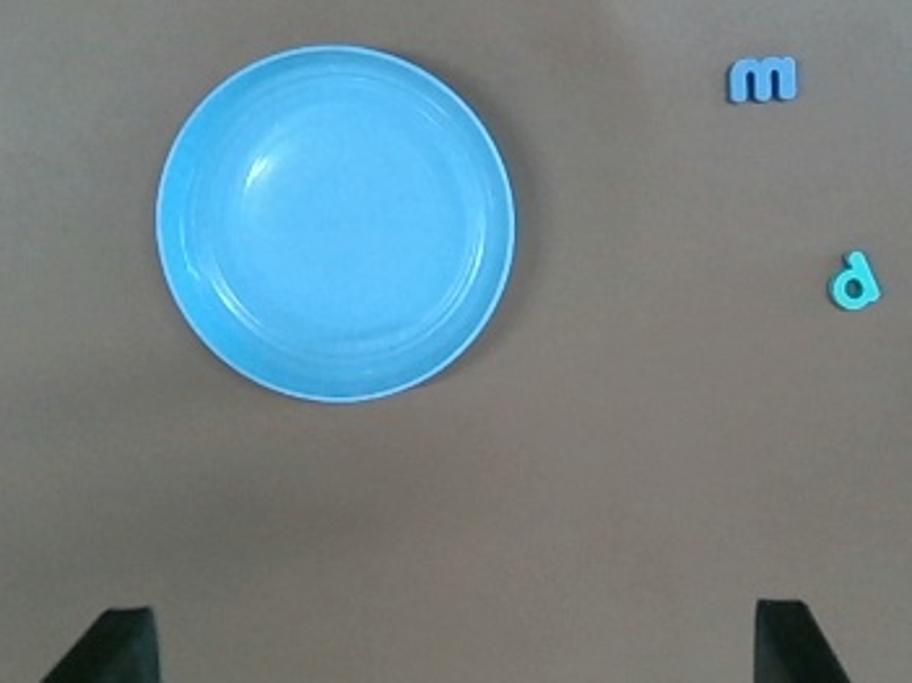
Question: To pick up the blue plate @ (x=336, y=190), how wide is it across in cm?
Answer: 19.6

